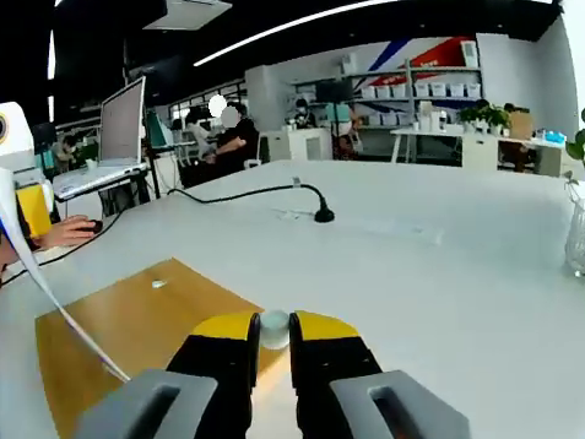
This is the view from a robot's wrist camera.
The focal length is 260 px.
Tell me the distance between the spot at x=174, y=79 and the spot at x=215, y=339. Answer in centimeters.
Close to 209.2 cm.
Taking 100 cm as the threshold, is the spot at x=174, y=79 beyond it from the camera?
yes
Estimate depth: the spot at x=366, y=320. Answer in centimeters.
The depth is 22.8 cm.
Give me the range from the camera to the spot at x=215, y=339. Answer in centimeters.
It's 8.5 cm away.
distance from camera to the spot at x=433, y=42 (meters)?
The spot at x=433, y=42 sits about 3.475 m away.
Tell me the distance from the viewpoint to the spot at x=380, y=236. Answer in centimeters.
It's roughly 38.4 cm from the lens.
